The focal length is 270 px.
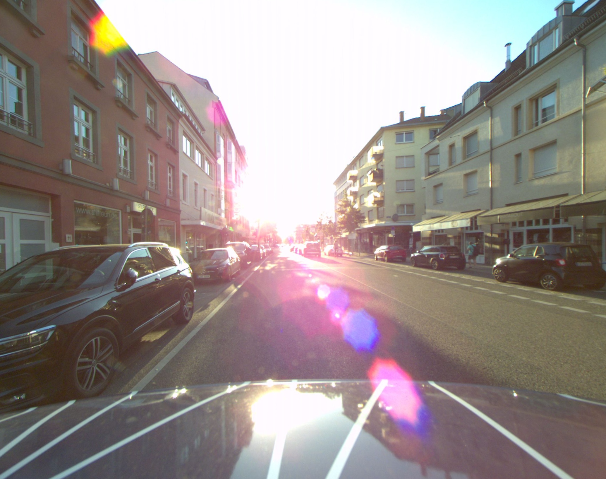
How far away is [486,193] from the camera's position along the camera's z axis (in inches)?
702

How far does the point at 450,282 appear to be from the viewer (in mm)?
11384

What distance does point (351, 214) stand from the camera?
1385 inches

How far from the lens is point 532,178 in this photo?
1482 centimetres

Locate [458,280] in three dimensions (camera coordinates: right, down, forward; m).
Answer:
(6.98, 1.84, 12.10)

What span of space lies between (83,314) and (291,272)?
12.1 meters

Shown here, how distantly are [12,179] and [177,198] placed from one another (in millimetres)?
10383

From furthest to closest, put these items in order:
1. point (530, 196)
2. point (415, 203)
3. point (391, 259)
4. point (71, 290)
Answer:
point (415, 203) > point (391, 259) > point (530, 196) > point (71, 290)

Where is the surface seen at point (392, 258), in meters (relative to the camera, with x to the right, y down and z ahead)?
(7.24, 1.53, 21.74)

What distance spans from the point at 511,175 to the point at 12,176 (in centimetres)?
2161

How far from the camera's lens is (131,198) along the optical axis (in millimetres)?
11322

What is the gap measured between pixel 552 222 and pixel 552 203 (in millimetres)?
932

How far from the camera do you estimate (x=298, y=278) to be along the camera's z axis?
40.9 ft

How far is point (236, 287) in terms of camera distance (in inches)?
408

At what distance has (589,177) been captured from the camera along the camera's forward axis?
1202cm

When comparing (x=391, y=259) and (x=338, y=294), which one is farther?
(x=391, y=259)

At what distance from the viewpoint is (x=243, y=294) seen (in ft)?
29.0

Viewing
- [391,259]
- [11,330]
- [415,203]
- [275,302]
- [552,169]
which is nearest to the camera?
[11,330]

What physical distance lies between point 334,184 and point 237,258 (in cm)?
5626

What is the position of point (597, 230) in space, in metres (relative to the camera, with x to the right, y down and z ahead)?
(12.52, -0.36, 11.73)

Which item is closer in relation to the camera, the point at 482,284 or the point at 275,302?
the point at 275,302

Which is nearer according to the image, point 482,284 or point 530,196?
point 482,284

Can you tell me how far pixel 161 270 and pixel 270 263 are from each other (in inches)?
672
